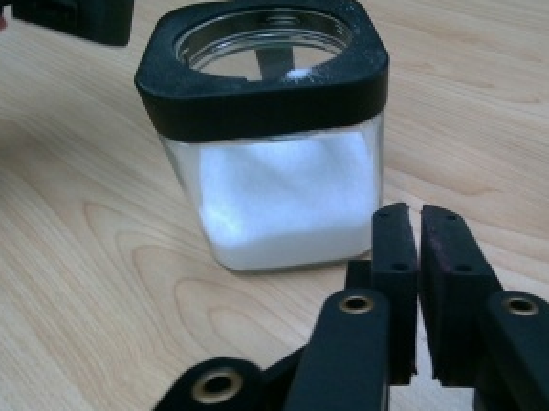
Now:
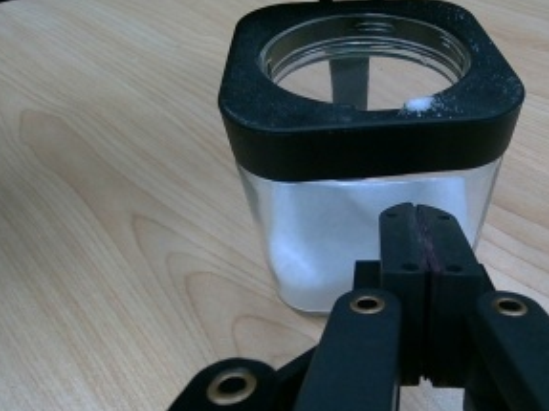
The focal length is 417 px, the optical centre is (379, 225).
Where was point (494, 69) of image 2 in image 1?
[366, 46]
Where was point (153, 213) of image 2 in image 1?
[104, 199]
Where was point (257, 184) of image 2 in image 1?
[175, 149]
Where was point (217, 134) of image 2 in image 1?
hidden
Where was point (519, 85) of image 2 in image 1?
[384, 56]
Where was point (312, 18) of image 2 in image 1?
[226, 13]
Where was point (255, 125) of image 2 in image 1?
[162, 94]
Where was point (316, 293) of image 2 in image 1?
[243, 251]
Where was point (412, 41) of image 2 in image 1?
[314, 30]
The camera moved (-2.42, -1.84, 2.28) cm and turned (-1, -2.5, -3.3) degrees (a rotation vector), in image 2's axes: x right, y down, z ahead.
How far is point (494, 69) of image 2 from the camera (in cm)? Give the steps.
Match in image 1: (366, 46)
Lens distortion: small
Corrected for the turn = (366, 46) rotated by (1, 2.5, 3.3) degrees = (395, 37)
Parallax in x = 395 - 494 = -99 px
Pixels from centre = 395 - 379 = 16 px
Depth = (focal length × move right - pixels from centre × move ahead) / parallax = (417 × (-2.42) - 16 × 2.28) / (-99) = (-1009.14 - 36.48) / (-99) = -1045.62 / (-99) = 10.6 cm
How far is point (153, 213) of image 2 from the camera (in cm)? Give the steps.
Match in image 1: (104, 199)
Lens distortion: small
Corrected for the turn = (104, 199) rotated by (1, 2.5, 3.3) degrees = (131, 178)
Parallax in y = 178 - 213 = -35 px
Pixels from centre = 178 - 225 = -47 px
Depth = (focal length × move down - pixels from centre × move ahead) / parallax = (417 × (-1.84) - (-47) × 2.28) / (-35) = (-767.28 - (-107.16)) / (-35) = -660.12 / (-35) = 18.9 cm
